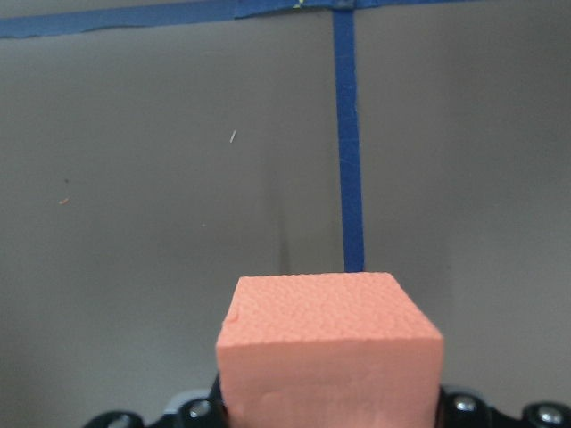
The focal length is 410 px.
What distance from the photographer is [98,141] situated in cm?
20.2

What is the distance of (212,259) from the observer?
0.675ft

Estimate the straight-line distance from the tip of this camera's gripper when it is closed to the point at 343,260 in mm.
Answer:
59

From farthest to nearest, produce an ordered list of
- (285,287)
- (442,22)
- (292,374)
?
(442,22) > (285,287) > (292,374)

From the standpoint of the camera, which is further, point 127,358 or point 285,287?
point 127,358

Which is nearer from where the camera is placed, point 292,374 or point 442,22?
point 292,374

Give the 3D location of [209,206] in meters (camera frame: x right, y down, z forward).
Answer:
(-0.038, -0.004, 0.204)

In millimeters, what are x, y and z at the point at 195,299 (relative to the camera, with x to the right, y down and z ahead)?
(-45, 42, 208)

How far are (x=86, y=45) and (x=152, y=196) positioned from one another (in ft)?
0.26

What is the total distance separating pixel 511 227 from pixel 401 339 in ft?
0.39

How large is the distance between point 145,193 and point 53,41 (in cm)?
8.5

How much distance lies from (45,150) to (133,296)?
8.4 cm

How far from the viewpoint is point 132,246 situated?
0.21 m

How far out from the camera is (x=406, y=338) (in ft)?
0.38

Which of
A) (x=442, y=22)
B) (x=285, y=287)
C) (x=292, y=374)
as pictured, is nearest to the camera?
(x=292, y=374)

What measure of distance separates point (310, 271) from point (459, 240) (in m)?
0.07

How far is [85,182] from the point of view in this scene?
0.670ft

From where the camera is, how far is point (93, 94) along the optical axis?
20.0 centimetres

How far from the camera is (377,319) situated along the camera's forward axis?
0.404 ft

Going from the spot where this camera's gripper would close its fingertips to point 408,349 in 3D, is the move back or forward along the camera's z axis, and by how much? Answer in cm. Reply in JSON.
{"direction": "back", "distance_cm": 4.5}

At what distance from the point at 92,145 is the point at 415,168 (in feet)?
0.52

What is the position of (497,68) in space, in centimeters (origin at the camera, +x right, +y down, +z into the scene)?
(9.9, -7.0, 19.5)

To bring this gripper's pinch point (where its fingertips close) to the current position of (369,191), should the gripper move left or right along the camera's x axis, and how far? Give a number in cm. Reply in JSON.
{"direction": "right", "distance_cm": 2.8}

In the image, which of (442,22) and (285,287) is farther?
(442,22)

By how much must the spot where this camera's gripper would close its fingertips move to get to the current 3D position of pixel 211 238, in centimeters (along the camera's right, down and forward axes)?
(-4.9, -4.6, 4.4)

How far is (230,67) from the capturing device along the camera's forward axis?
19.8 centimetres

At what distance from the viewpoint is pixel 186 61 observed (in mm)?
198
